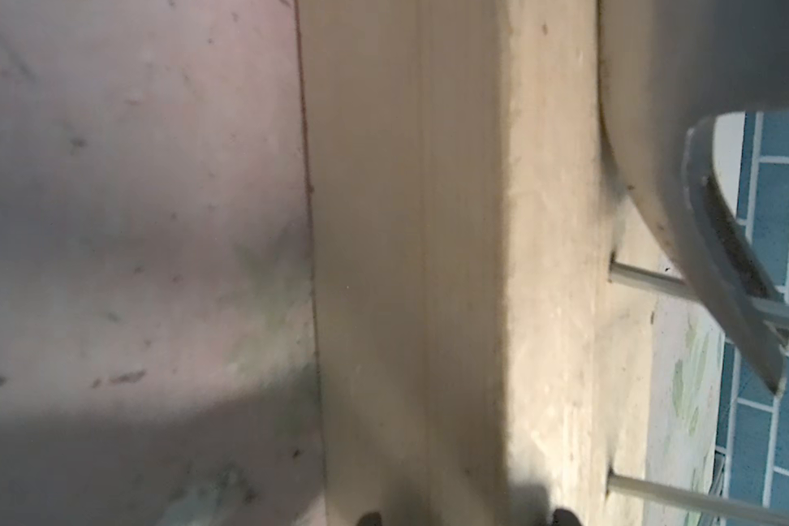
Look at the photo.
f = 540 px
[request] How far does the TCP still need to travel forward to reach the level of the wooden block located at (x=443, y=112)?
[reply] 0.4 inches in the pointing direction.
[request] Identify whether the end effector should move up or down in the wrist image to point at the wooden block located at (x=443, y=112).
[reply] Up, in its own frame.
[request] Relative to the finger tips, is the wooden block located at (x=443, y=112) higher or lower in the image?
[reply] In the image, the wooden block located at (x=443, y=112) appears higher than the finger tips.
